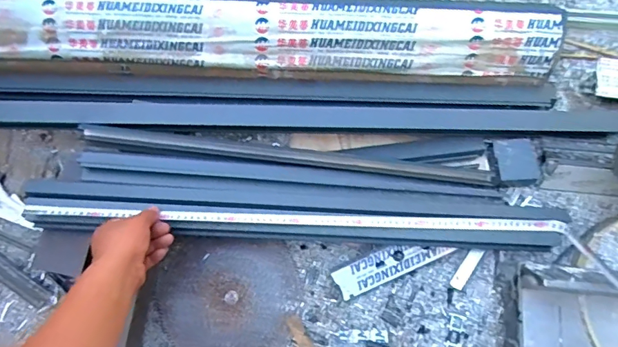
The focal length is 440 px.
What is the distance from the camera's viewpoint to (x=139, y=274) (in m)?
0.528

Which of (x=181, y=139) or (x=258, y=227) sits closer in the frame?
(x=258, y=227)

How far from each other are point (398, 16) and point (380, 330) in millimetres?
519

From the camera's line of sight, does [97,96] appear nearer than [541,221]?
No

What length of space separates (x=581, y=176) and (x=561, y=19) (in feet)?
0.852

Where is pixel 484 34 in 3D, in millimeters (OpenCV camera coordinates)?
(287, -226, 755)

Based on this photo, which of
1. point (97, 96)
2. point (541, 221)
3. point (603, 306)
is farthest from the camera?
point (97, 96)

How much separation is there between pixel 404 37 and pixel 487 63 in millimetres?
151

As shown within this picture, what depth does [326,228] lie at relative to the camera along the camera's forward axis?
0.690 meters

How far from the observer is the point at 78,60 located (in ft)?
2.484

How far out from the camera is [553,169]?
2.430ft

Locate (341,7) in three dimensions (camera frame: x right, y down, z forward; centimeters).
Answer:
(5.2, -27.1, 74.7)

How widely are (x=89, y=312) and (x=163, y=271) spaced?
0.956 ft

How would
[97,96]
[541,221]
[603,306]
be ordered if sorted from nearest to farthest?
1. [603,306]
2. [541,221]
3. [97,96]

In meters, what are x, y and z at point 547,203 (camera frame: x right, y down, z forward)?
(0.407, 0.053, 0.773)

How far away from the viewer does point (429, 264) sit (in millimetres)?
752

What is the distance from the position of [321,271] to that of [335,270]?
28 mm

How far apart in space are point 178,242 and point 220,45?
34.7 cm

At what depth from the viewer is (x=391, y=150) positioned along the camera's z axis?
0.785 meters

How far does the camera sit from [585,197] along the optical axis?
773mm

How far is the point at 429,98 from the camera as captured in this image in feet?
2.693

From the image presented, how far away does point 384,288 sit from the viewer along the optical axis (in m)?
0.740
